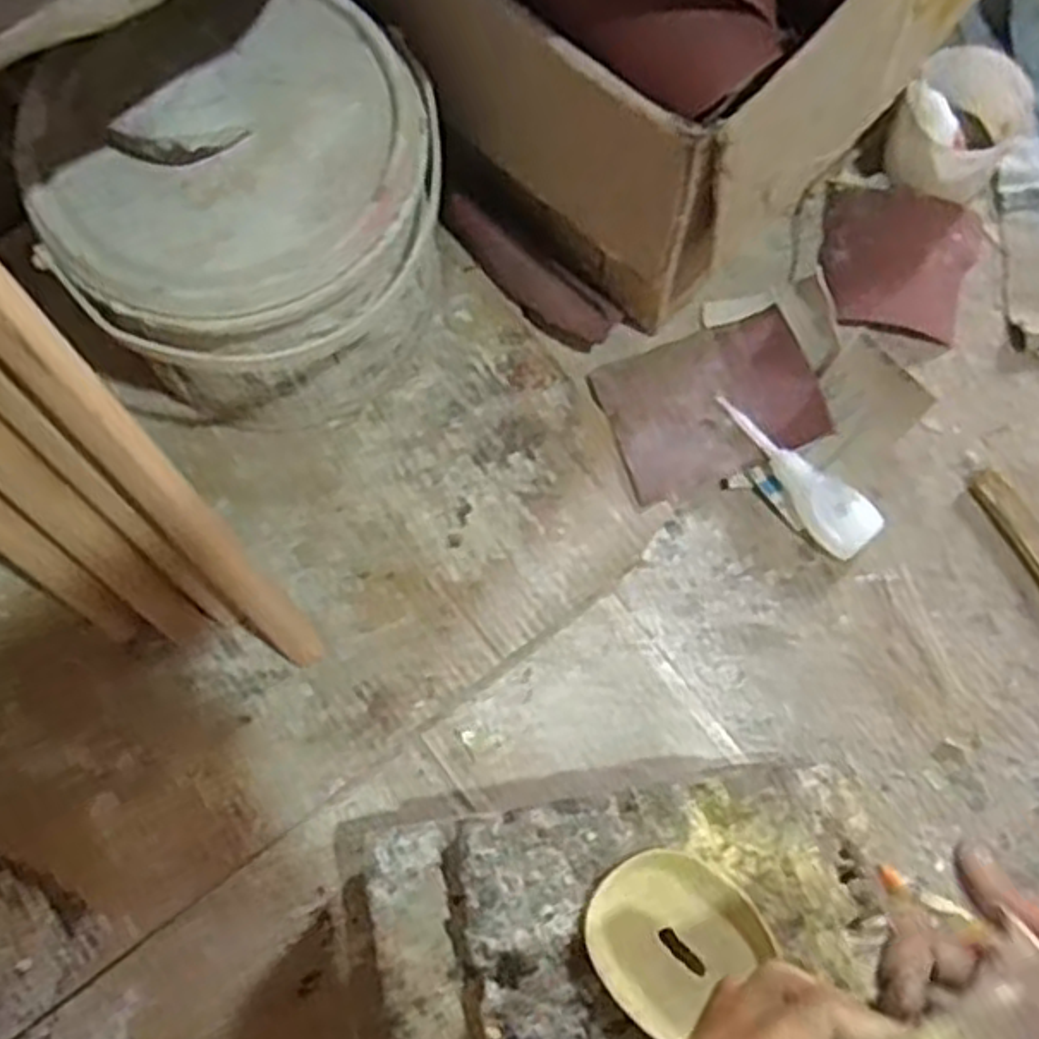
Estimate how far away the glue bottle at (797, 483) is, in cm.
54.5
